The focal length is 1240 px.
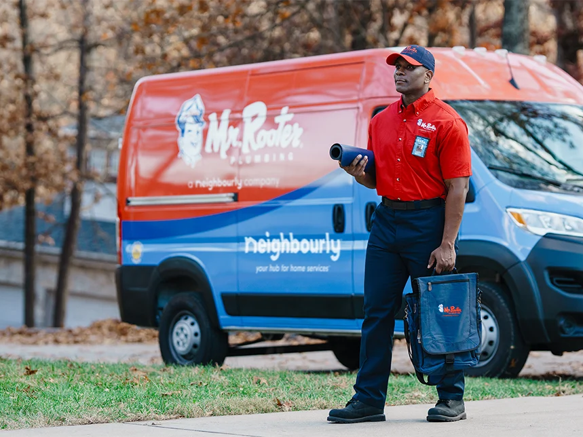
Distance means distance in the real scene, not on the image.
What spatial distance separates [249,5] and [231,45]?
5.48 feet

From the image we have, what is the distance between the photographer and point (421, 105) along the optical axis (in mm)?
6469

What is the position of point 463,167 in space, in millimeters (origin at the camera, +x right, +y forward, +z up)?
(883, 6352, 264)

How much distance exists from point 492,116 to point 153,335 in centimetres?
929

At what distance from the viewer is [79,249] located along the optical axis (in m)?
33.9

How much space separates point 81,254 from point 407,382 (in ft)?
83.5

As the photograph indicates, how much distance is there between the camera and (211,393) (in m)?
7.34

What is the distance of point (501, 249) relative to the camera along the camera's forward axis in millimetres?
9113

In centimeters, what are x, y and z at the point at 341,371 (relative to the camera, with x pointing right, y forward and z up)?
(47, 1160, -144)

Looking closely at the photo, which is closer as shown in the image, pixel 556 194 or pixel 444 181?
pixel 444 181

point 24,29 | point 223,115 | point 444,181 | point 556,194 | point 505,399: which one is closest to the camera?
point 444,181

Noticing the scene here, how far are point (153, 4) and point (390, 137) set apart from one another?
15.1 m

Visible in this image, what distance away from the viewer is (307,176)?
10.2 meters

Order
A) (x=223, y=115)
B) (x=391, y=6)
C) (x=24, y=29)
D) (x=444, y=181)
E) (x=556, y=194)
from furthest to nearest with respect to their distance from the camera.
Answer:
(x=24, y=29), (x=391, y=6), (x=223, y=115), (x=556, y=194), (x=444, y=181)

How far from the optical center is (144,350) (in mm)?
15091

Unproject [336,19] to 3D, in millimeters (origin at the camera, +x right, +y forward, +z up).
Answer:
(699, 19006, 3061)

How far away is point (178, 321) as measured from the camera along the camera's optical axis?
1133cm

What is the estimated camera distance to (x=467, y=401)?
24.4 feet

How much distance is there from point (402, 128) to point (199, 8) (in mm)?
14158

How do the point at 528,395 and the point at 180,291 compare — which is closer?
the point at 528,395

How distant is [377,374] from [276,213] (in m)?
4.02

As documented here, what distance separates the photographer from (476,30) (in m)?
21.6

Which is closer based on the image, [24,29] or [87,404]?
[87,404]
